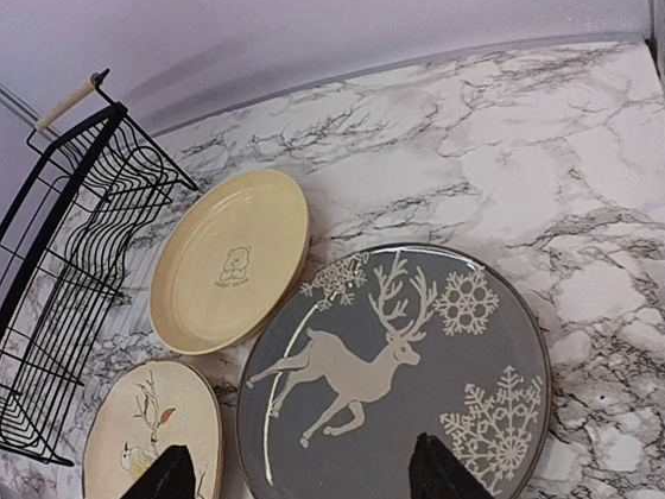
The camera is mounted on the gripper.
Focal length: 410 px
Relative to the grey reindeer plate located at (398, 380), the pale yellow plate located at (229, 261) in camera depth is farther.
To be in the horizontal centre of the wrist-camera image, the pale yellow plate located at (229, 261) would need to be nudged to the right.
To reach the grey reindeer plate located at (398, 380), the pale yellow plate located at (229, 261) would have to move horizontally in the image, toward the right.
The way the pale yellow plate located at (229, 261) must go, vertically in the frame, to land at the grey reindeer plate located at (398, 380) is down.
